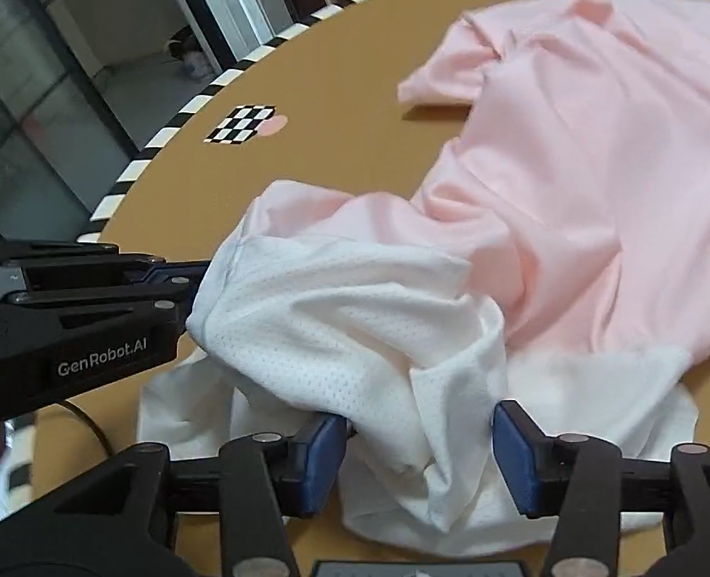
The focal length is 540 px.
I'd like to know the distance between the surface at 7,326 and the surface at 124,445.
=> approx 156 mm
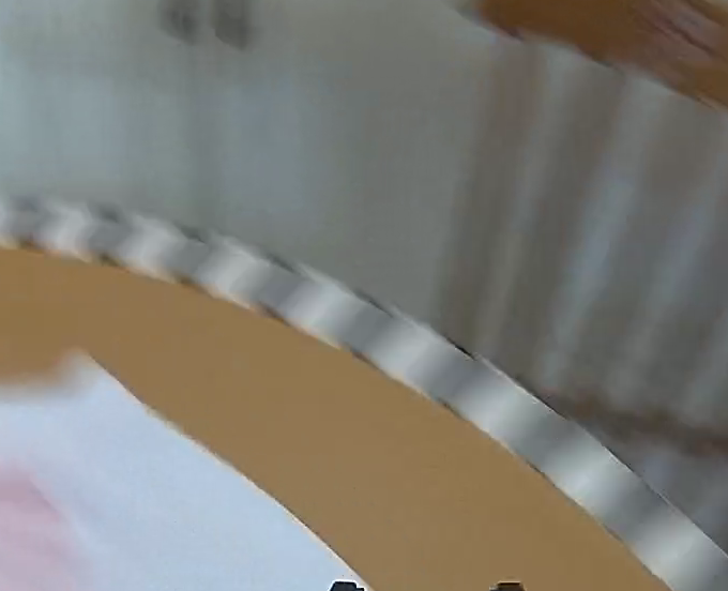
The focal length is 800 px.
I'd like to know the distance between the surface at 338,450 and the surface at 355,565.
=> approx 43 mm
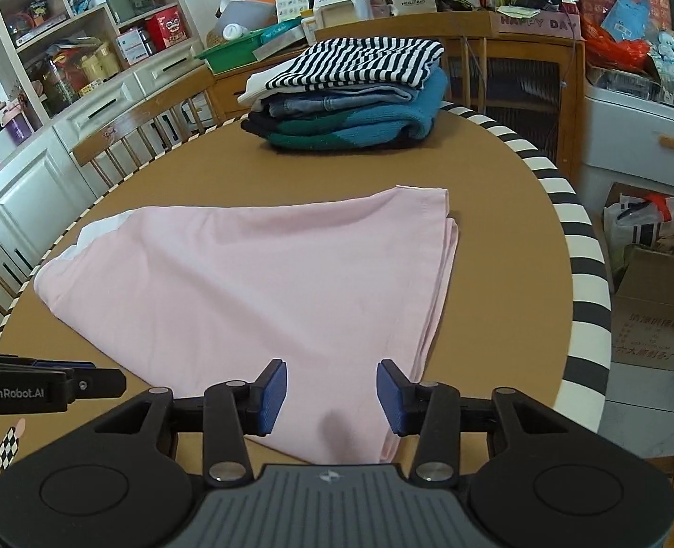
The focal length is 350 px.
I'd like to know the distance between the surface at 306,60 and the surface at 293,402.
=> approx 482 mm
